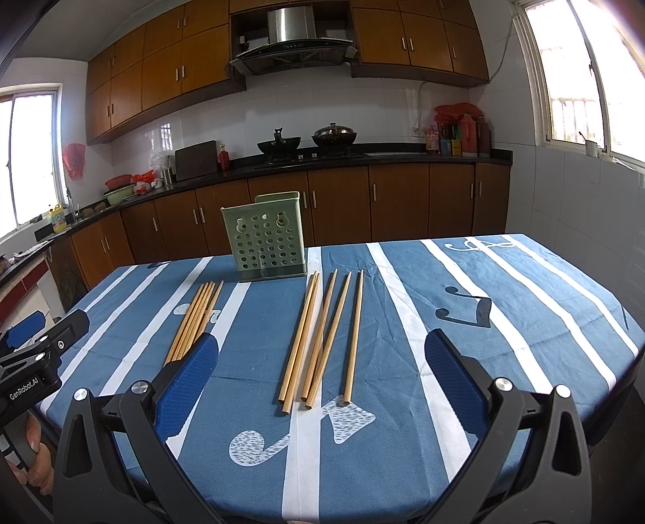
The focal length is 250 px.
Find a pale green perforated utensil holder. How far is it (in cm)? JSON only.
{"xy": [265, 230], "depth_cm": 41.5}
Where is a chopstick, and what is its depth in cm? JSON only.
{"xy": [343, 293], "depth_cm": 38.7}
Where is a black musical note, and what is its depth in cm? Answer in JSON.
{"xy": [482, 315], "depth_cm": 30.1}
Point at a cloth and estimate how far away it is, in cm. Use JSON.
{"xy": [516, 308], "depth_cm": 29.7}
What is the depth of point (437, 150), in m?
1.822
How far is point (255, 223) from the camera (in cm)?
40.7
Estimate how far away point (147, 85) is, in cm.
125.4
